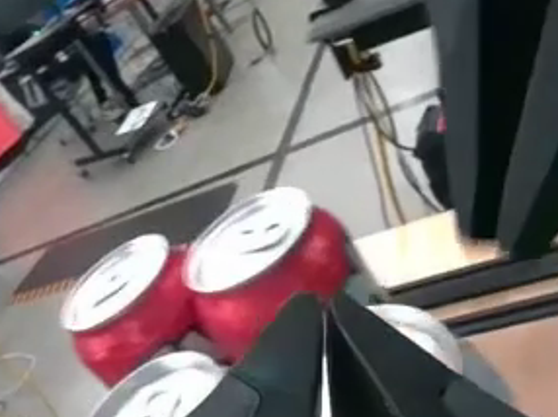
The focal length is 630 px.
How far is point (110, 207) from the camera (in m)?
3.65
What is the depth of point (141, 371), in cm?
20.0
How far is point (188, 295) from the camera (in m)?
0.25
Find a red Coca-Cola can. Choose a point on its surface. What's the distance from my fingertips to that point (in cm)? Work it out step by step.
Where the fingertips would meet: at (323, 320), depth ≈ 11.0 cm
Red Coca-Cola can: at (270, 254), depth ≈ 21.6 cm
Forward = object depth − fingertip depth = 21.6 − 11.0 = 10.6 cm
Right of the fingertips ≈ -0.8 cm
Down from the fingertips ≈ -0.4 cm
Total distance = √(forward² + right² + down²) = √(10.6² + (-0.8)² + (-0.4)²) = 10.6 cm
